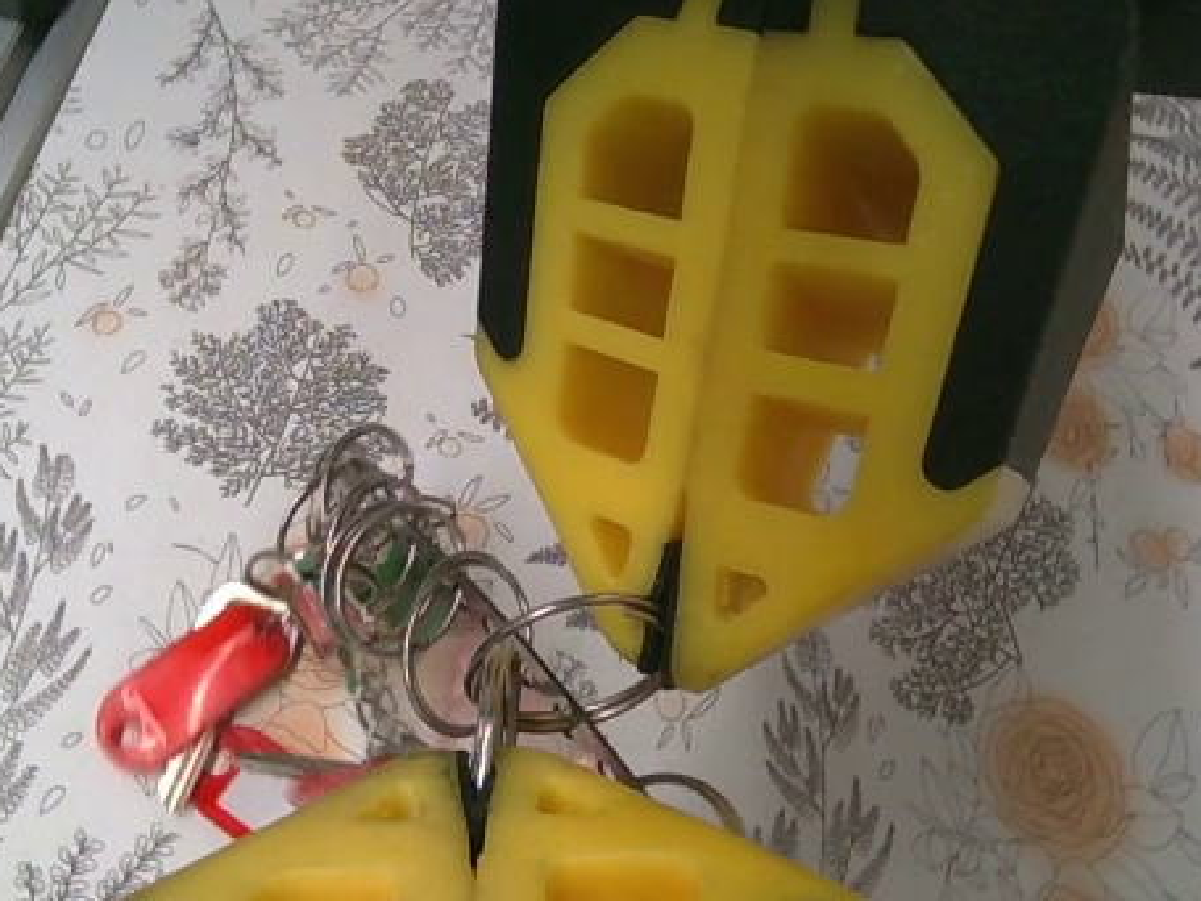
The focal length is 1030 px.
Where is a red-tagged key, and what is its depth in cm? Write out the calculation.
Location: (243, 646)
Edges: (105, 753), (280, 618)
Size in pixels = sqrt((280 - 105)**2 + (753 - 618)**2) = 221 px
Actual size ~ 5.0 cm
Distance = focal length * actual size / size in pixels = 1030 * 5.0 / 221 = 23.3 cm
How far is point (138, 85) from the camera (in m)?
0.316
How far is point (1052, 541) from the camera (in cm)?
29.4
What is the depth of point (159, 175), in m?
0.304
